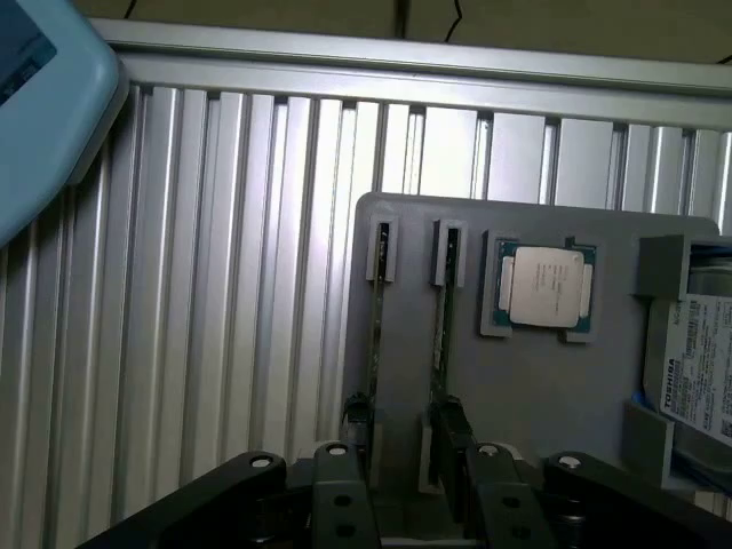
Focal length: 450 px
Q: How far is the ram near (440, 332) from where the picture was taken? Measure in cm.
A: 24.2 cm, roughly.
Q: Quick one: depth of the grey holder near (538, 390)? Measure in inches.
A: It's about 10.0 in away.
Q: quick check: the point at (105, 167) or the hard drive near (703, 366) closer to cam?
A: The hard drive near (703, 366) is closer to the camera.
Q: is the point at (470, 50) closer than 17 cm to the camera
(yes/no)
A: no
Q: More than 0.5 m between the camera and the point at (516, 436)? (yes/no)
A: no
